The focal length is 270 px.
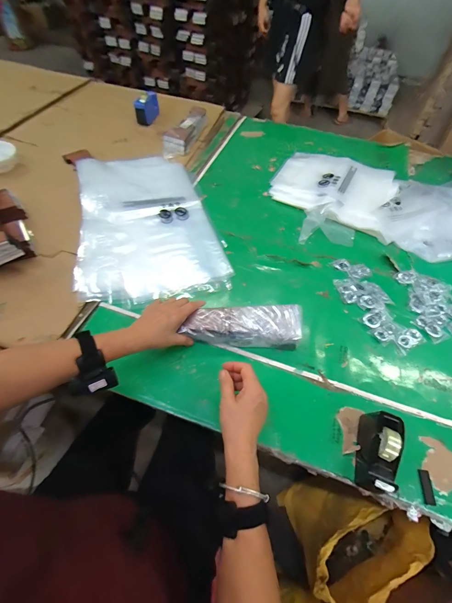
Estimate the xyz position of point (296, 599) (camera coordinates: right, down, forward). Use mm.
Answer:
(160, 672, 612)

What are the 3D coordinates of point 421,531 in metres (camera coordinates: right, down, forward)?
(0.401, 0.470, 0.555)

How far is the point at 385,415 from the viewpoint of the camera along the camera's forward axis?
0.44 metres

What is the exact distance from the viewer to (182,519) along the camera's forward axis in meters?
0.47

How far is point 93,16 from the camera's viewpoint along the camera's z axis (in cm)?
164.4

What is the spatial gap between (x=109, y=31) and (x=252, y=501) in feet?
7.74

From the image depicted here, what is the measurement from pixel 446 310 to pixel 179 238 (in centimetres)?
65.9

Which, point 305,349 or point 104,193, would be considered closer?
point 305,349

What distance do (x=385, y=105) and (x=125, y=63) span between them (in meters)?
1.96

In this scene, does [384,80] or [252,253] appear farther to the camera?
[384,80]

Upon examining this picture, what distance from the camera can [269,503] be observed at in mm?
905

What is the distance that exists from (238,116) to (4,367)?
1188mm

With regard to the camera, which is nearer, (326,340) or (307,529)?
(326,340)

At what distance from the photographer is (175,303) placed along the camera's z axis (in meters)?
0.53

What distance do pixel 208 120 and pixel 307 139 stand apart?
1.251 ft

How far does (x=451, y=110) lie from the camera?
178.9 centimetres

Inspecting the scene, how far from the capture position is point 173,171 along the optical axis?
888 mm

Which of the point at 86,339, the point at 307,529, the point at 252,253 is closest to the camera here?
the point at 86,339

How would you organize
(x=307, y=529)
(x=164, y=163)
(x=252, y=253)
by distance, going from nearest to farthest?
1. (x=252, y=253)
2. (x=307, y=529)
3. (x=164, y=163)

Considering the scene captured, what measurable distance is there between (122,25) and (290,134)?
1.41 m

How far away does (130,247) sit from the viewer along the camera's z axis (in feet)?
2.27

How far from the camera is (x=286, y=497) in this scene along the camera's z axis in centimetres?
88.3

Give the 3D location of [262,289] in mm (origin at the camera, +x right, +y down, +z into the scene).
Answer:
(88, -29, 644)
